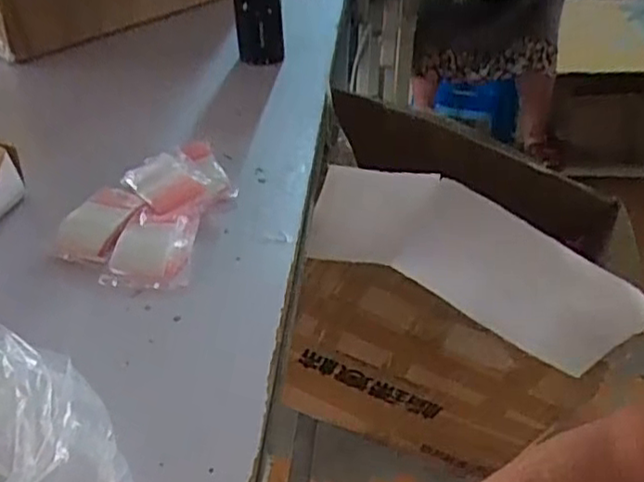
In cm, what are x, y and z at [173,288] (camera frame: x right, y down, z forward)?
(-13.3, 4.3, 60.6)

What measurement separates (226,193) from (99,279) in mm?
166

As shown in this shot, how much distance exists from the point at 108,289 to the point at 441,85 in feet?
6.076

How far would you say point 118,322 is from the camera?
0.608 meters

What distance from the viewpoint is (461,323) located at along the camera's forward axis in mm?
1035

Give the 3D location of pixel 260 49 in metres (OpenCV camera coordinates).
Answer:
(-0.091, -0.281, 0.995)

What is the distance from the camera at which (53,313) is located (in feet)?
2.038

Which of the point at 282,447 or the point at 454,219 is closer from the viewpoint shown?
the point at 454,219

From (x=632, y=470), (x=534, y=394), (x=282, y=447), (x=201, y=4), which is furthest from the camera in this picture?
(x=282, y=447)

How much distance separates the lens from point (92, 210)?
673mm

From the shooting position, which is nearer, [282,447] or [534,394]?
[534,394]

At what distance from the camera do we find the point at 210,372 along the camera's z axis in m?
0.621

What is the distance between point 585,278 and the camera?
3.206 ft

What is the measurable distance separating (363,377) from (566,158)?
1.568 m

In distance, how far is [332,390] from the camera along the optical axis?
1.184 m

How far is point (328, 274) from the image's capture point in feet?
3.323

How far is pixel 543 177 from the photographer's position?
4.266 ft

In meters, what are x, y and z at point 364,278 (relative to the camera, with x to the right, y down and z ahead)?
(0.063, 0.056, 1.008)

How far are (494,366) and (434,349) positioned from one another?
0.100m

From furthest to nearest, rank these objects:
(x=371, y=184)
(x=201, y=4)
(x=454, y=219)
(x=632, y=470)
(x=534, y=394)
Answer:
(x=534, y=394) > (x=201, y=4) > (x=454, y=219) > (x=371, y=184) > (x=632, y=470)

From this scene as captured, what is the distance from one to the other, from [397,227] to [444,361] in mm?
306

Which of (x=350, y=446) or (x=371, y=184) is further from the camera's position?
(x=350, y=446)

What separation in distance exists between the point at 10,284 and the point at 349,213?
411 mm
